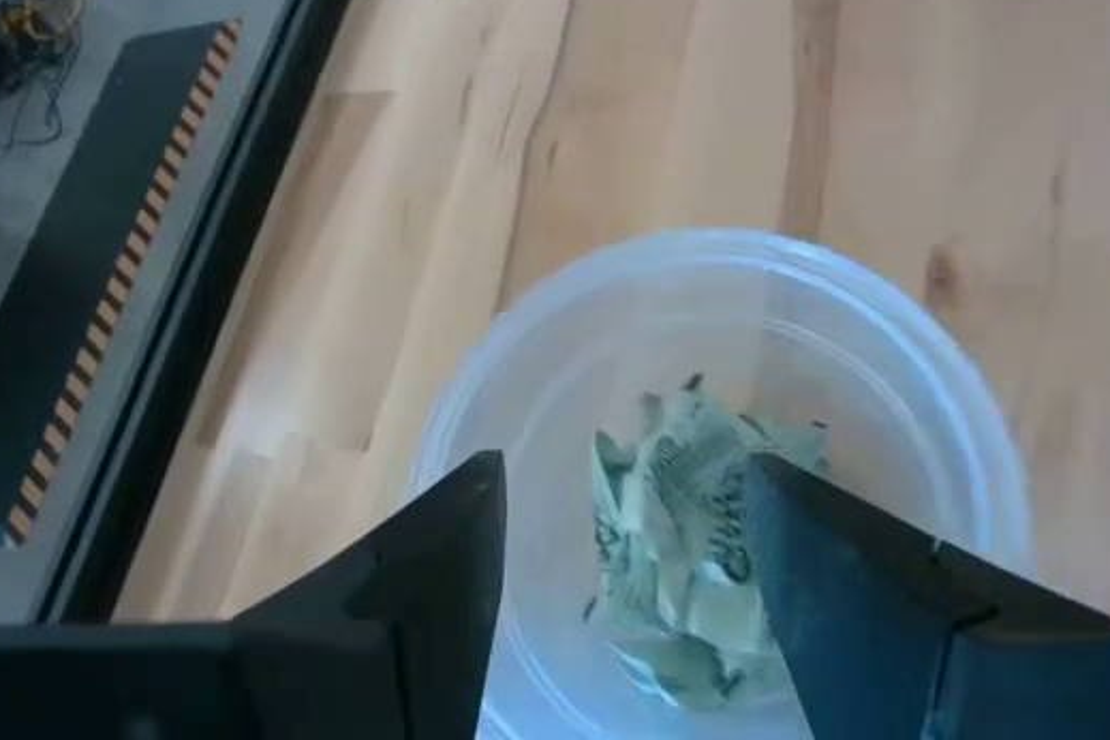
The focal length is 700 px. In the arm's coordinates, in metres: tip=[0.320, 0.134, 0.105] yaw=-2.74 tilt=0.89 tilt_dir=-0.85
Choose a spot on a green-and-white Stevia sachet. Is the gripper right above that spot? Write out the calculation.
Green-and-white Stevia sachet: at (679, 612)
Going straight down, the gripper lands at: (687, 539)
Error right in the image ≈ -0.005 m
Error up in the image ≈ -0.014 m
Image right, in the arm's axes = (cos(yaw), sin(yaw)) = (cos(-2.74), sin(-2.74)) = (-0.920, -0.391)
Image up, in the arm's axes = (-sin(yaw), cos(yaw)) = (0.391, -0.920)
Move = error right × image right + error up × image up = -0.005 × (-0.920, -0.391) + (-0.014) × (0.391, -0.920) = (-0.001, 0.015) m
New position = tip + move = (0.320, 0.134) + (-0.001, 0.015) = (0.319, 0.149) m
Distance to move = √((-0.001)² + 0.015²) = 0.015 m
Lined up (within 0.02 m)? 0.015 < 0.02, so yes
